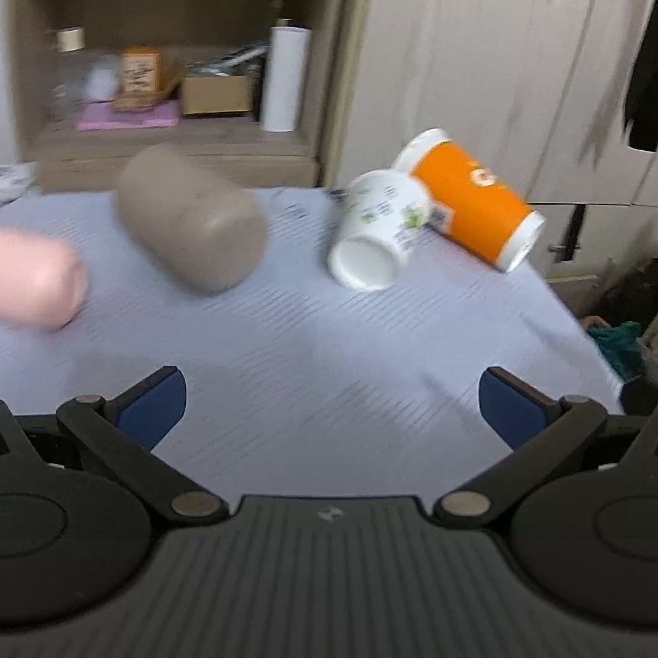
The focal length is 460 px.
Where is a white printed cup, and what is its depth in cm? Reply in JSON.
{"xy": [378, 238], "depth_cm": 31.1}
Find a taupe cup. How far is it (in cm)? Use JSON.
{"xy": [193, 220], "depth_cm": 27.4}
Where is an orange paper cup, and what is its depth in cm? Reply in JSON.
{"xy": [476, 198], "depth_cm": 37.5}
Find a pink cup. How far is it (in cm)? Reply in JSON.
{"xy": [8, 272], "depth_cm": 22.9}
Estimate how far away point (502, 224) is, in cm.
36.5
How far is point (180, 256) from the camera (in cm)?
28.3
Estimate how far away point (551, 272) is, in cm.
96.9
